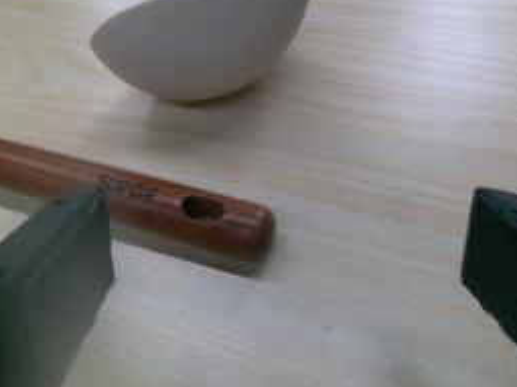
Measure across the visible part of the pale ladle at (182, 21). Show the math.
True size ≈ 6.2 cm
Edges: (119, 14), (292, 34)
Size in the image = sqrt((292 - 119)^2 + (34 - 14)^2) = 174 px
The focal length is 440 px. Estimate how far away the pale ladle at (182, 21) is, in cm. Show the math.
Depth = focal length * true size / size in the image = 440 * 6.2 / 174 = 15.7 cm
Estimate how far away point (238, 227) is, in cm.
13.6
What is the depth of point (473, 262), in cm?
9.1
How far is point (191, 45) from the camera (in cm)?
14.8
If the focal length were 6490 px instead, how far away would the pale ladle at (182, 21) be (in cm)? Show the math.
Depth = focal length * true size / size in the image = 6490 * 6.2 / 174 = 231.3 cm
